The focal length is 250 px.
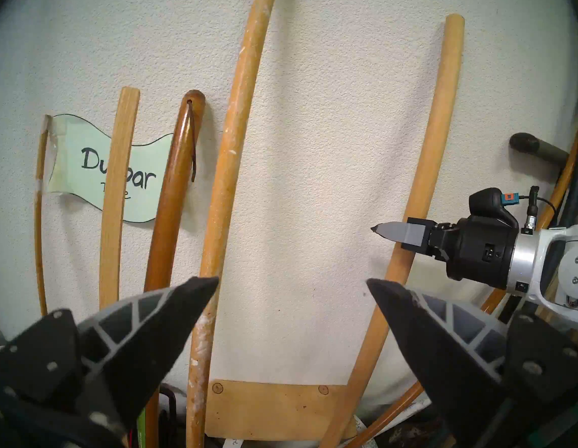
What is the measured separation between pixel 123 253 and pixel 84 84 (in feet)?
0.94

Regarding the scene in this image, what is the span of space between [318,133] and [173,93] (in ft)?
0.72

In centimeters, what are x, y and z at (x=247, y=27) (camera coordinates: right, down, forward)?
(-4.7, -21.7, 24.4)

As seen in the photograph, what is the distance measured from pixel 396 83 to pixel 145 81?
1.205 feet

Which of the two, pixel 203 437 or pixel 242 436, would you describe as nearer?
pixel 203 437

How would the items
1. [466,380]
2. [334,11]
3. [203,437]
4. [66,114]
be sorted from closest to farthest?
[466,380] → [203,437] → [334,11] → [66,114]

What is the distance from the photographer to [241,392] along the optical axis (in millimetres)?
569

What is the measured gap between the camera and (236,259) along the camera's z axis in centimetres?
44.3

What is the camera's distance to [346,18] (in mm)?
299

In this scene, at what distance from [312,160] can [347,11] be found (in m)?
0.22

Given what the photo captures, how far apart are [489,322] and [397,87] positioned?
380 mm

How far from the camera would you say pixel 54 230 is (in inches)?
15.43

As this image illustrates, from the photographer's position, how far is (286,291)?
1.581 ft

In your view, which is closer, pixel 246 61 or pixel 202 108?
pixel 246 61

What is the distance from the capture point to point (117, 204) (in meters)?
0.24

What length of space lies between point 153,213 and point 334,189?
0.29m

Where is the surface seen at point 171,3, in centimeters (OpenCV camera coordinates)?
(-16.2, -29.9, 27.2)

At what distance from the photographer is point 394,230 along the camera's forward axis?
1.008 ft

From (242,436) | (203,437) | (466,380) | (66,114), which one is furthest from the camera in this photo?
(242,436)

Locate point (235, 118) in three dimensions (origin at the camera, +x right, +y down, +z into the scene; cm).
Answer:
(-5.5, -10.8, 24.5)

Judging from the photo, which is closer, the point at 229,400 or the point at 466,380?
the point at 466,380

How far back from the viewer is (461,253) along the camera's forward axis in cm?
26.1

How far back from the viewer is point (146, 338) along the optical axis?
7.0 centimetres
